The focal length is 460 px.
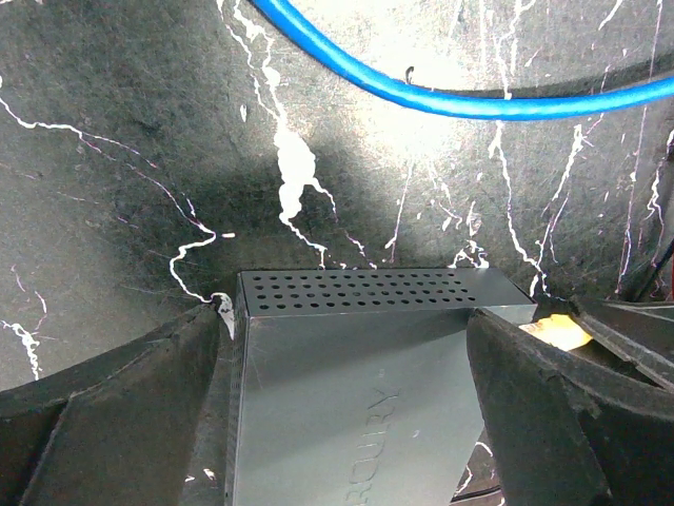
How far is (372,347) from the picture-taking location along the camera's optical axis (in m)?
0.14

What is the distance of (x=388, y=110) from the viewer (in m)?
0.13

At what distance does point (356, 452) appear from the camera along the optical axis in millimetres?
169

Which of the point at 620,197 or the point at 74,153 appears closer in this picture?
the point at 74,153

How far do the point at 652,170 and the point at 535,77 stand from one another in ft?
0.24

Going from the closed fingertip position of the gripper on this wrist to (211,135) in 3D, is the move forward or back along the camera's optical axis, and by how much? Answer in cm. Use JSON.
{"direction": "back", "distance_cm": 2.7}

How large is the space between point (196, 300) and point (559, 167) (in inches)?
5.25

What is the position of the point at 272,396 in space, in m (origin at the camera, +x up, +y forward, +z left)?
(-0.045, 0.142, 0.020)

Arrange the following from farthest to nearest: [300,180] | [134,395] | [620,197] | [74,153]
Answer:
[620,197], [300,180], [74,153], [134,395]

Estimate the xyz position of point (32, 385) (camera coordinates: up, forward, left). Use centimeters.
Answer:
(-2.4, 8.4, 5.6)

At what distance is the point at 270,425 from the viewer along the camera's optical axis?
148 millimetres

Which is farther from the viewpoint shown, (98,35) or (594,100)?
(594,100)

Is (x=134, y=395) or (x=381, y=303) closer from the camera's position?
(x=134, y=395)

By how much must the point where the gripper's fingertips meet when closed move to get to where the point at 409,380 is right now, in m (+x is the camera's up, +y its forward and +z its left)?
(-0.025, 0.007, -0.024)

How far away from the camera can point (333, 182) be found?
0.457 feet

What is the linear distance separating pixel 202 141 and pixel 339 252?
5.6 cm

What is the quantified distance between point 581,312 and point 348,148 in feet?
0.35

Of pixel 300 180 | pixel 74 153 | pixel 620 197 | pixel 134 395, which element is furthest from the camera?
pixel 620 197

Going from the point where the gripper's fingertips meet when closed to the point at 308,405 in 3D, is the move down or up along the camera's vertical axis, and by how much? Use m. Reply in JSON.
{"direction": "down", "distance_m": 0.030}

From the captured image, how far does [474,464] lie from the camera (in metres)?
0.24

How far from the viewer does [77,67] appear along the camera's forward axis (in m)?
0.11

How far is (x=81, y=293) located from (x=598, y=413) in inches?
5.26

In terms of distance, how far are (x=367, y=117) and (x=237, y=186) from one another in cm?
4.2

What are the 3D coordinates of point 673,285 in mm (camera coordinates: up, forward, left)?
(-15, 206, -157)

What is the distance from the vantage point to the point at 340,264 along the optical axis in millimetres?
155

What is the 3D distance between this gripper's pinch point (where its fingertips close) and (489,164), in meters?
0.07

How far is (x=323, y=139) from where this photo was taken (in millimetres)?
132
